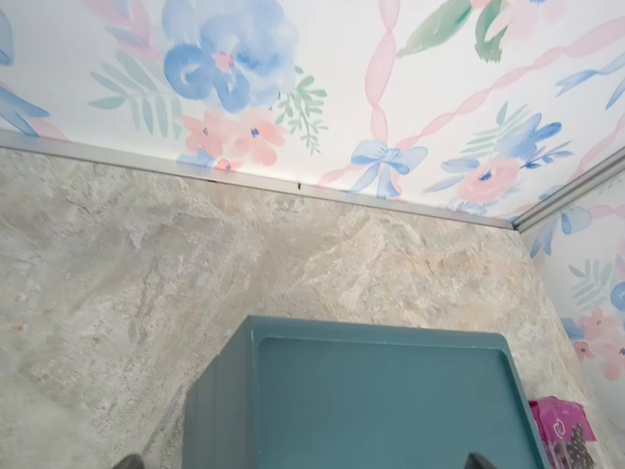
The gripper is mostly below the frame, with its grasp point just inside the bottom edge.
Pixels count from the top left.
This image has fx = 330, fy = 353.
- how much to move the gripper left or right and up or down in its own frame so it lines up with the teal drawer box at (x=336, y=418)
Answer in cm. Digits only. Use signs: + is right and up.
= 1.5, -4.3
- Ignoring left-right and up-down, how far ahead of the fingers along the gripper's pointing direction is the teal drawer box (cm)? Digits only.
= 5.5
